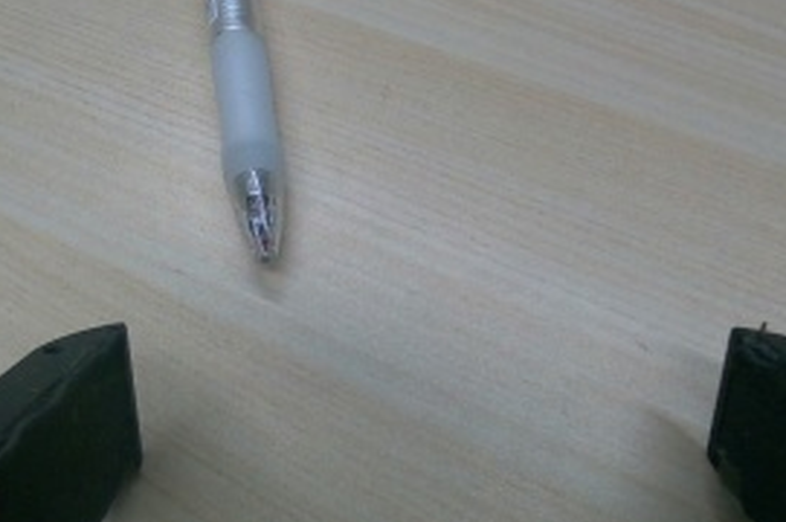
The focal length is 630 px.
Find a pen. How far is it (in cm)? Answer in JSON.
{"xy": [253, 184], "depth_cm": 11.8}
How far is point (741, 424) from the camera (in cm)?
8.2
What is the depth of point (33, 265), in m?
0.12
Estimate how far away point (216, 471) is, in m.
0.10
